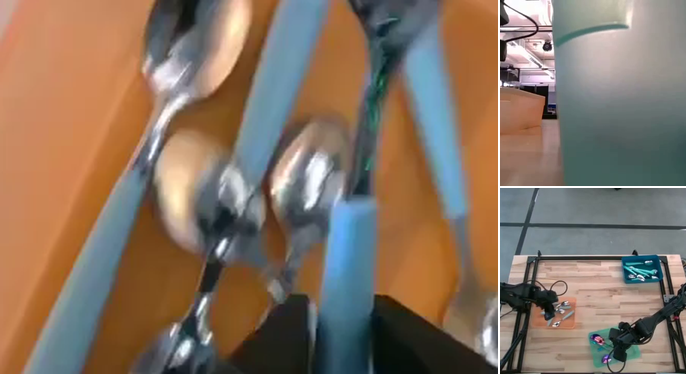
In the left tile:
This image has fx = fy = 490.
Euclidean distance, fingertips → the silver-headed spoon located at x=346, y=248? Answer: ~1.9 cm
